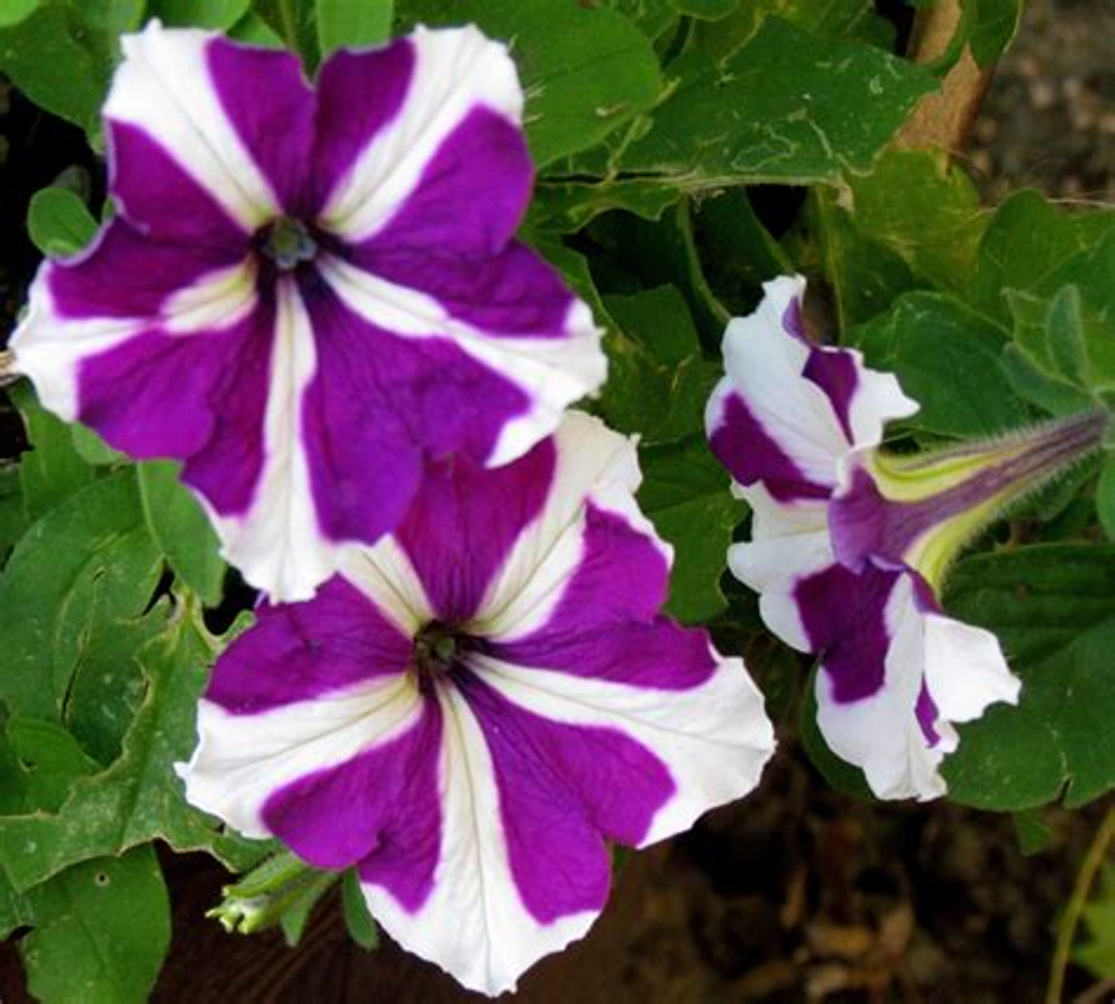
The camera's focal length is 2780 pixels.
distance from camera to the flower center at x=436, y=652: 33 cm
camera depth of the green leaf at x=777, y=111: 38 cm
